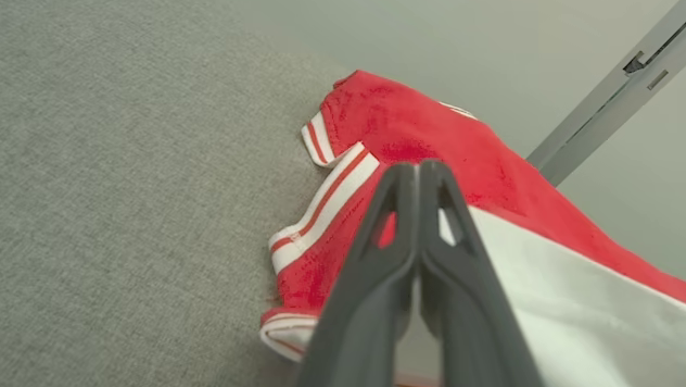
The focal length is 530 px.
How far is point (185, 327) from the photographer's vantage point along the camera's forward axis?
0.691ft

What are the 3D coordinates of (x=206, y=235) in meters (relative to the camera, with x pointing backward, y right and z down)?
(-0.242, -0.059, 0.018)

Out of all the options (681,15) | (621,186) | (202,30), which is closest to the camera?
(202,30)

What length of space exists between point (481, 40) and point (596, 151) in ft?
0.857

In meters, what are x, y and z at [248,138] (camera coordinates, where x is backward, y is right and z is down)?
(-0.301, -0.052, -0.031)

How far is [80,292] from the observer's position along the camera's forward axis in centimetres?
20.0

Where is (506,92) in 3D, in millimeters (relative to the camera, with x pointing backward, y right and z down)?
(-753, 241, -148)

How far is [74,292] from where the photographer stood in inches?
7.84

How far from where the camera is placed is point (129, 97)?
279 mm

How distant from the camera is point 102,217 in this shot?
0.224m

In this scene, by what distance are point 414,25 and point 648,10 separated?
318 millimetres

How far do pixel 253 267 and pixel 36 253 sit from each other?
0.271 feet

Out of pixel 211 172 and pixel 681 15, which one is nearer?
pixel 211 172

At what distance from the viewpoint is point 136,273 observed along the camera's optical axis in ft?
0.705

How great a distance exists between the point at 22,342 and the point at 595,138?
78.3cm

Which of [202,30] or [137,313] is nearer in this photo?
[137,313]

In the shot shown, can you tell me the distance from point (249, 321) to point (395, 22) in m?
0.587

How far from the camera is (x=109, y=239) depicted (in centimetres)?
21.8

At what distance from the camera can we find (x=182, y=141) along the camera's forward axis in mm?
275

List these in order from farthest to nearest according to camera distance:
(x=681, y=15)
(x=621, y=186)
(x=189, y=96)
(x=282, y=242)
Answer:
(x=621, y=186) > (x=681, y=15) > (x=189, y=96) > (x=282, y=242)

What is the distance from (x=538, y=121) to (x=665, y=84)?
7.34 inches

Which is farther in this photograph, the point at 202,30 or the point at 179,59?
the point at 202,30

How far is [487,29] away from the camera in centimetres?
70.5
